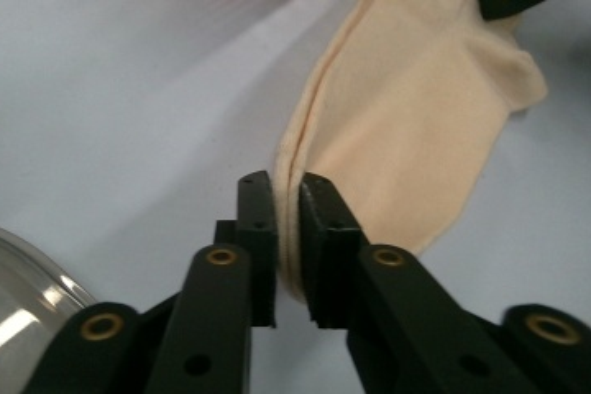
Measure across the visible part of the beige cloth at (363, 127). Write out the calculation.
Physical size ≈ 7.8 cm
Edges: (307, 87), (464, 200)
Size in the image = √((464 − 307)² + (200 − 87)²) = 193 px
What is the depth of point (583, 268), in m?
0.148
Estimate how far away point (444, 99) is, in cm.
16.4
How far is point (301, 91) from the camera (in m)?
0.144
